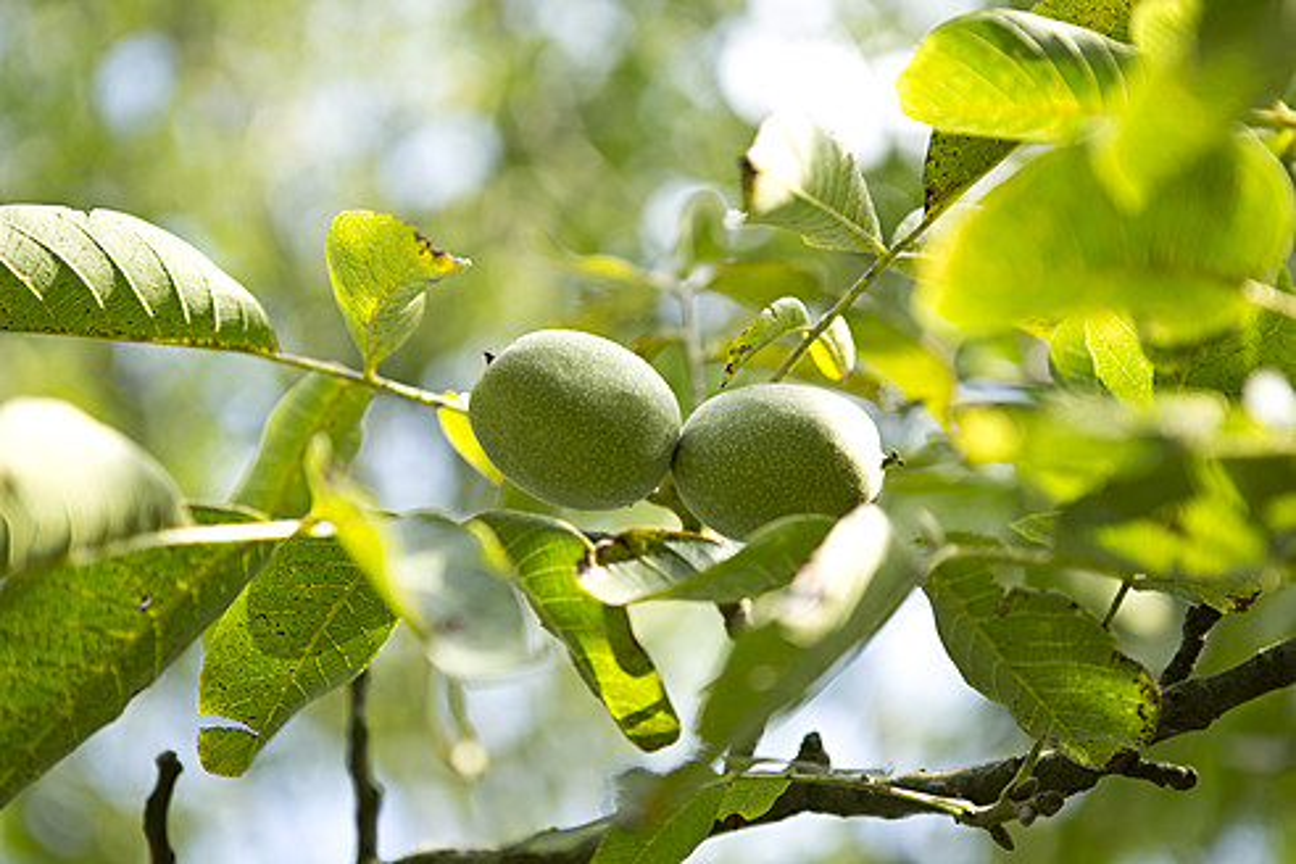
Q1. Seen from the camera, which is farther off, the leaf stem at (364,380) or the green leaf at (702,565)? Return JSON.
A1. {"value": "leaf stem"}

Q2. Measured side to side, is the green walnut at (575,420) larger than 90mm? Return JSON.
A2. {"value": false}

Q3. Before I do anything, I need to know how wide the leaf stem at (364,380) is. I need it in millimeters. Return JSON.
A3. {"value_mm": 2}

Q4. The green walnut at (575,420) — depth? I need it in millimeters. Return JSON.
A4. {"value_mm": 432}

